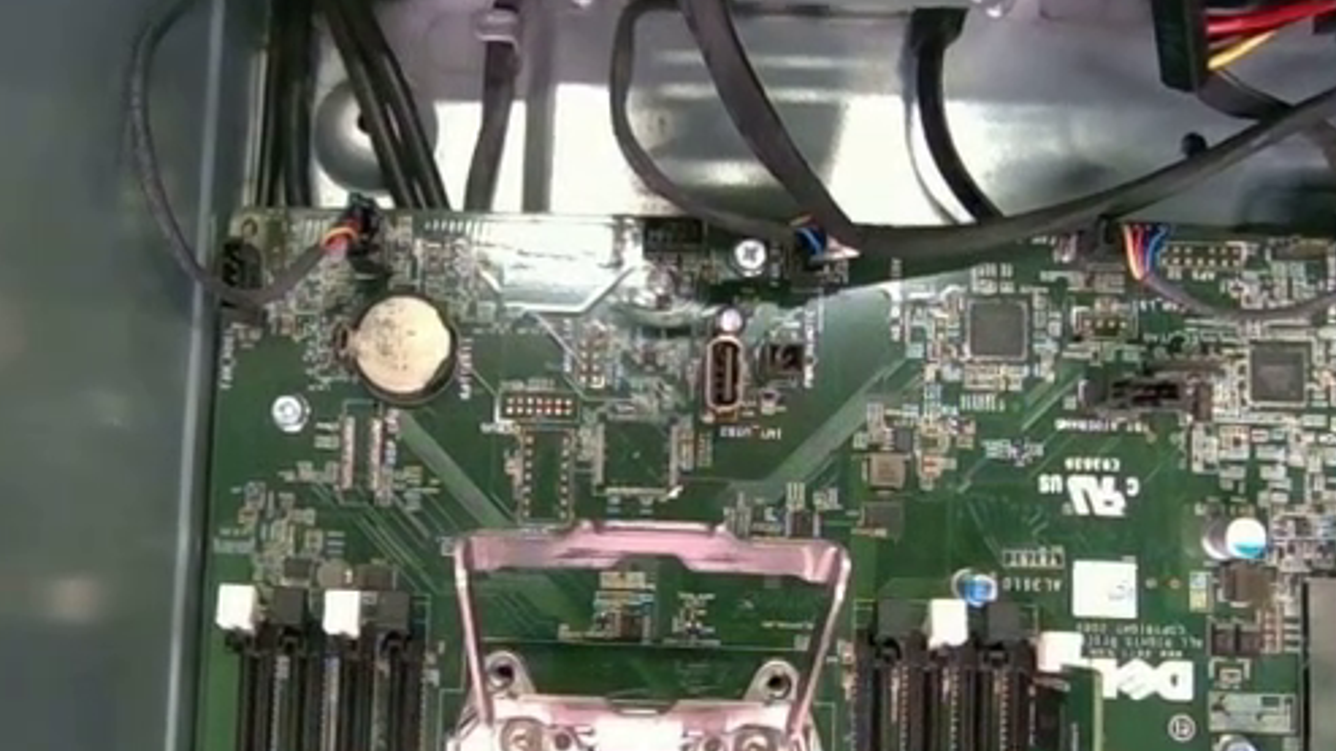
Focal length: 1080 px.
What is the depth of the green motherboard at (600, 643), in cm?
22.0
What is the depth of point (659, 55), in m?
0.242
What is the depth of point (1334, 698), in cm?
20.9
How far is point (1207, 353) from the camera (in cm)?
22.1
